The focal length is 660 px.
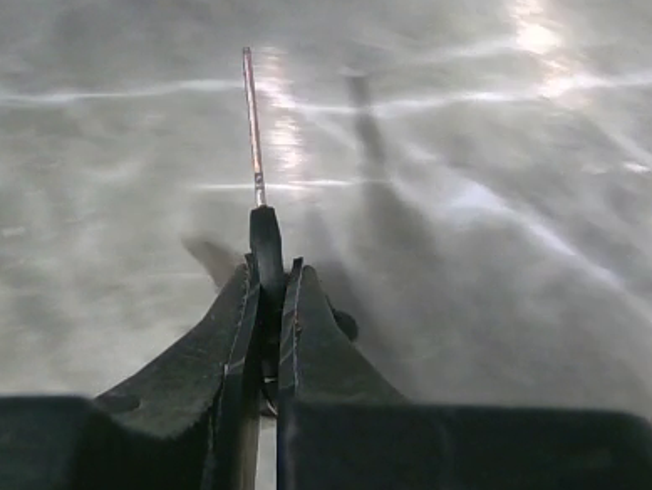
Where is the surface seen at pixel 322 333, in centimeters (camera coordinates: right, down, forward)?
(-0.1, 1.3, 10.2)

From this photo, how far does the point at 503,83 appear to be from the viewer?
0.168 metres

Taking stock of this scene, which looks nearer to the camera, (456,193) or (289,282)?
(289,282)

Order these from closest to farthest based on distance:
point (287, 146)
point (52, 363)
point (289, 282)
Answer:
point (289, 282) < point (287, 146) < point (52, 363)

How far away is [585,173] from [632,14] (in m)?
0.040

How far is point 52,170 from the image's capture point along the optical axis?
0.687ft

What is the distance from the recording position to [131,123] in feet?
0.654

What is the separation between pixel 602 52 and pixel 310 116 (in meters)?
0.076

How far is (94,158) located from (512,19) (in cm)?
13.0

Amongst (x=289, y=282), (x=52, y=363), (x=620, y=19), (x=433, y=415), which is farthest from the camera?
(x=52, y=363)

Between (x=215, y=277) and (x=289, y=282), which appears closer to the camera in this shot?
(x=289, y=282)

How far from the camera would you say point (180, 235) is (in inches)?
7.84

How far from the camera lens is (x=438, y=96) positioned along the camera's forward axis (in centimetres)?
17.3

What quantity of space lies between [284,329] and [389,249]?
82 millimetres

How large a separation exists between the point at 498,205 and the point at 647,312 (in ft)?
0.144

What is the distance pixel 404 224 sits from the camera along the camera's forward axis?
179 mm

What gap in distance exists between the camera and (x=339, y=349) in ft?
0.310

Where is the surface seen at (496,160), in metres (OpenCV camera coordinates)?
(0.044, -0.022, 0.171)

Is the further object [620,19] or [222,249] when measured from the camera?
[222,249]

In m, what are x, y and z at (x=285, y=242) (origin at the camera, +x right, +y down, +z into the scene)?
(-0.012, -0.001, 0.190)

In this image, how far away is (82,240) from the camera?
209mm

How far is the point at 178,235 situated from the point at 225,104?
0.138ft

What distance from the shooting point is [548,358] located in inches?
6.83
